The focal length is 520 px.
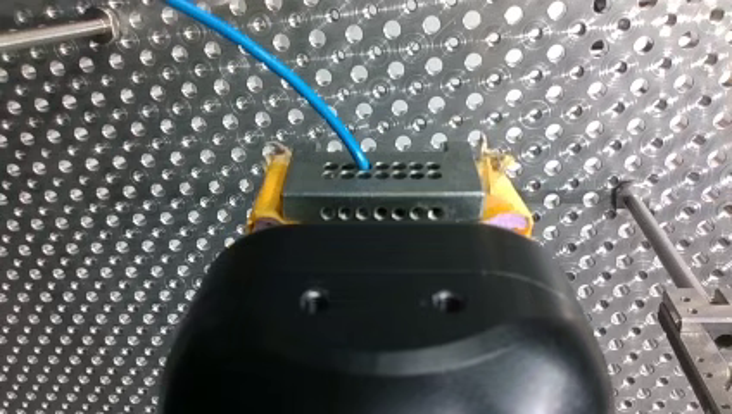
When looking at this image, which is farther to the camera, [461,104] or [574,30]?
[461,104]

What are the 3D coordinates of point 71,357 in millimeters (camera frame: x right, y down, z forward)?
(-235, 117, 416)

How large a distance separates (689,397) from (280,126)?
31.2cm

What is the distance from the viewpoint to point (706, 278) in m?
0.298

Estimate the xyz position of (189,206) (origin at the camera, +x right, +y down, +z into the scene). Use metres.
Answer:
(-0.114, -0.004, 0.335)

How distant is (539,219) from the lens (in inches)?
11.80

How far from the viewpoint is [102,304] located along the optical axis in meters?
0.386

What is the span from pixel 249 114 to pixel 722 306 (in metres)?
0.243

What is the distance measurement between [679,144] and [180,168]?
0.929ft

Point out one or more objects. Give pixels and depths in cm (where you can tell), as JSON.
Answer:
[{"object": "table", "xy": [104, 259], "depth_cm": 36.7}, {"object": "blue cable", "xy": [277, 66]}, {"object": "connector", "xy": [380, 185]}]

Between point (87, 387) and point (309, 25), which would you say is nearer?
point (309, 25)

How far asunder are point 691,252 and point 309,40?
24.3cm

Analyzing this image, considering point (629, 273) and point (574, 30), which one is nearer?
point (574, 30)

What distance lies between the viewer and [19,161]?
0.341 m

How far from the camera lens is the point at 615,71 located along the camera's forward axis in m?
0.259

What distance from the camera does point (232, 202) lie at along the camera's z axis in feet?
1.079

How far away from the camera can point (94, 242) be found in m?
0.361

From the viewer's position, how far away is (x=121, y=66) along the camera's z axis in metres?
0.302
